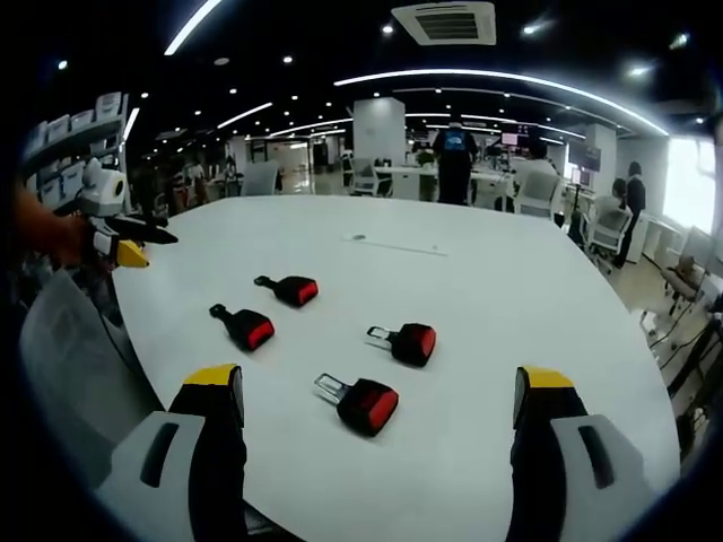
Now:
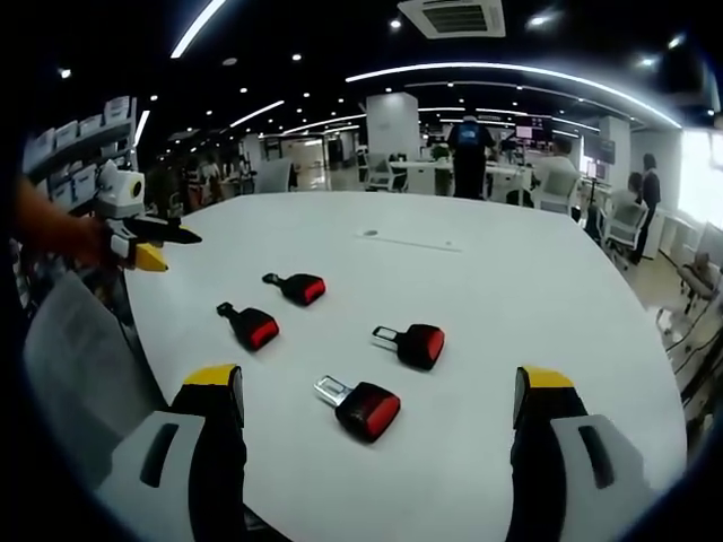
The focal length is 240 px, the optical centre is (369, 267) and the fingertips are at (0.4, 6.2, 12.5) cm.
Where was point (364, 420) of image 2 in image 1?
[365, 416]
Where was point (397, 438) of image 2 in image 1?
[395, 433]
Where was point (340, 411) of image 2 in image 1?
[341, 408]
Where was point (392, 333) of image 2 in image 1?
[386, 333]
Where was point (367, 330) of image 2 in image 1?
[361, 330]
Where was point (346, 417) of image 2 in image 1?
[347, 413]
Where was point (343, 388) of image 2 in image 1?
[342, 386]
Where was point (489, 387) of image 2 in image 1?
[482, 383]
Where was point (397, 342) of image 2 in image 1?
[390, 341]
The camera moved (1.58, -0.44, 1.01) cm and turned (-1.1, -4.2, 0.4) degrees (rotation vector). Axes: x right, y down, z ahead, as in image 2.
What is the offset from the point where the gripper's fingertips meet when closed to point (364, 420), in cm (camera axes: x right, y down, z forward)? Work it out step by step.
In image 1: (365, 416)
Lens distortion: large, but it mostly cancels out here
With the camera's turn undone = (365, 416) rotated by (1.1, 4.2, -0.4) degrees = (384, 410)
Shift in x = 384 − 364 = 20 px
Pixels from centre = 384 − 369 = 15 px
Depth = (focal length × move right − pixels from centre × move ahead) / shift = (240 × 1.58 − 15 × 1.01) / 20 = (379.2 − 15.15) / 20 = 364.05 / 20 = 18.2 cm
Right of the camera ≈ -0.4 cm
Down from the camera ≈ 13.7 cm
Offset = (right, down, depth) − fingertips = (-0.4, 13.7, 18.2) − (0.4, 6.2, 12.5) = (-0.8, 7.5, 5.7) cm
Would closing now pinch that exact spot? no
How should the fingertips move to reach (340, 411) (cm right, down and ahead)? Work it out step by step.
In image 1: (341, 408)
Lens distortion: large, but it mostly cancels out here
With the camera's turn undone = (341, 408) rotated by (1.1, 4.2, -0.4) degrees = (360, 401)
Shift in x = 360 − 340 = 20 px
Pixels from centre = 360 − 369 = -9 px
Depth = (focal length × move right − pixels from centre × move ahead) / shift = (240 × 1.58 − (-9) × 1.01) / 20 = (379.2 − (-9.09)) / 20 = 388.29 / 20 = 19.4 cm
Right of the camera ≈ -2.7 cm
Down from the camera ≈ 13.5 cm
Offset = (right, down, depth) − fingertips = (-2.7, 13.5, 19.4) − (0.4, 6.2, 12.5) = (-3.1, 7.3, 6.9) cm
Would closing now pinch that exact spot? no
